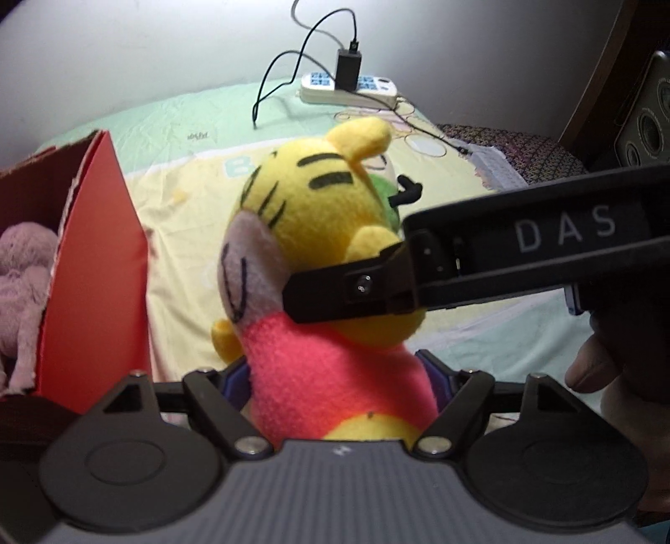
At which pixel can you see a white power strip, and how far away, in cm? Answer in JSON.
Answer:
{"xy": [325, 95], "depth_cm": 45.5}

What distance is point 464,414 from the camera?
0.071 m

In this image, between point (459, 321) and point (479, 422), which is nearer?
point (479, 422)

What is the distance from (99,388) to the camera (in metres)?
0.115

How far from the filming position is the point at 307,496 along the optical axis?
45 mm

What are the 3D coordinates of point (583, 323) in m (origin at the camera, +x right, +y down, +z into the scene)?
(0.277, 0.053, 0.282)

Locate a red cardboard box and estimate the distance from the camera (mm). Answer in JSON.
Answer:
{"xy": [96, 268], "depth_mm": 141}

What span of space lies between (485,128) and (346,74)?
0.607 m

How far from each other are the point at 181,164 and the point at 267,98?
22.7 cm

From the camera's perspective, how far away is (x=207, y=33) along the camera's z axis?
389 millimetres

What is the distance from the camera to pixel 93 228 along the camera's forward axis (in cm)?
14.0

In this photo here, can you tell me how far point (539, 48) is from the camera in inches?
23.88

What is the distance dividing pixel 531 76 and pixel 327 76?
0.711 m

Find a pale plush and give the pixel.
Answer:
(21,276)

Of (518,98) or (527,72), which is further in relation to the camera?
(518,98)

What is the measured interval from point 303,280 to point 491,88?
3.066ft

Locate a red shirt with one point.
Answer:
(328, 383)

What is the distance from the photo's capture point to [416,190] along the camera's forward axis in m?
0.259

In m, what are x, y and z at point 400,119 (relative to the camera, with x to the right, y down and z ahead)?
(0.093, -0.266, 0.471)

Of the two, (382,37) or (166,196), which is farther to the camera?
(382,37)

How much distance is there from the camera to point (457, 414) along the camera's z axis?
7.2cm
